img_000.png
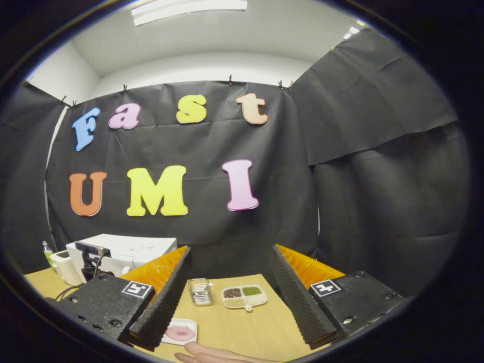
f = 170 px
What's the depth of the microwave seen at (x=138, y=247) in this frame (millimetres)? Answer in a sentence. Seen from the camera, the microwave seen at (x=138, y=247) lies at a depth of 456 mm.
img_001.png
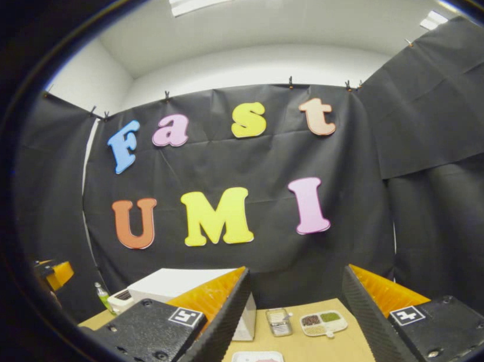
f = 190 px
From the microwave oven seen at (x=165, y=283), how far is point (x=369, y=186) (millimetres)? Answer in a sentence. In the real scene, the microwave oven seen at (x=165, y=283) and point (x=369, y=186) are separated by 1058 mm, point to point.
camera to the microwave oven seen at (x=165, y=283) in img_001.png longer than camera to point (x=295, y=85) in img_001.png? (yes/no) No
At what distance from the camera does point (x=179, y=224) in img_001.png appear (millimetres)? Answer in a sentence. The camera is separated from point (x=179, y=224) in img_001.png by 908 mm.
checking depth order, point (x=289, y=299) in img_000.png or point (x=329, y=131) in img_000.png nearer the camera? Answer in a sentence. Of point (x=289, y=299) in img_000.png and point (x=329, y=131) in img_000.png, the camera is closer to point (x=289, y=299) in img_000.png.
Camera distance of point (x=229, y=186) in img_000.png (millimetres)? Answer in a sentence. The depth at point (x=229, y=186) in img_000.png is 835 mm.
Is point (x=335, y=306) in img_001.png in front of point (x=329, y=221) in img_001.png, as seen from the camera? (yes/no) Yes
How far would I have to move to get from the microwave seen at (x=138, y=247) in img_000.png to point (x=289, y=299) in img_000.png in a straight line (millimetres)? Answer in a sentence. Between the microwave seen at (x=138, y=247) in img_000.png and point (x=289, y=299) in img_000.png, the distance is 589 mm.
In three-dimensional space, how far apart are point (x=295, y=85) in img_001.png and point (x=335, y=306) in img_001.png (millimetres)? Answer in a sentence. A straight line from point (x=295, y=85) in img_001.png to point (x=335, y=306) in img_001.png would be 1397 mm long.
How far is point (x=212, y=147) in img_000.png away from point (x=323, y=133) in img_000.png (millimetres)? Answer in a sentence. Point (x=323, y=133) in img_000.png lies at a distance from point (x=212, y=147) in img_000.png of about 629 mm.
